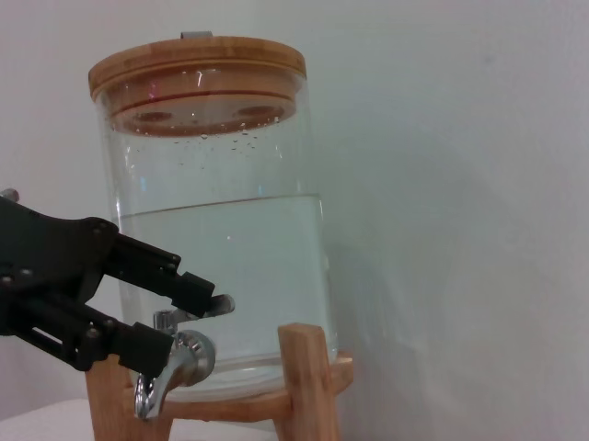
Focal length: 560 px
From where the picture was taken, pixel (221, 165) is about 14.0 inches away.
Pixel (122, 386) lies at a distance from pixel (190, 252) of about 5.1 inches.
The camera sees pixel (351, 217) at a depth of 19.6 inches.
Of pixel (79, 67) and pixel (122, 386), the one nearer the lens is pixel (122, 386).
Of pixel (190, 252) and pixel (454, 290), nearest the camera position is pixel (190, 252).
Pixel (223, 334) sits 13.8 inches from the camera.
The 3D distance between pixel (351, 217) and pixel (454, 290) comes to 4.3 inches.
